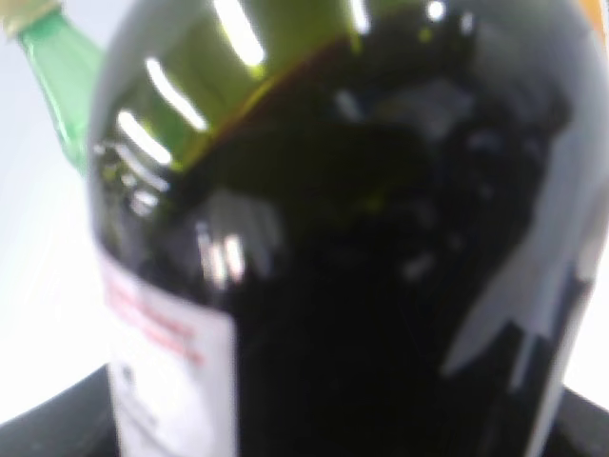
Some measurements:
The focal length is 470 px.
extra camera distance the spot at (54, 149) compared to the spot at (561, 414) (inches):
14
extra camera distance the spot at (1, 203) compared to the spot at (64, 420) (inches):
14
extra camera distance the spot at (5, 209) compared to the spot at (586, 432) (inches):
14
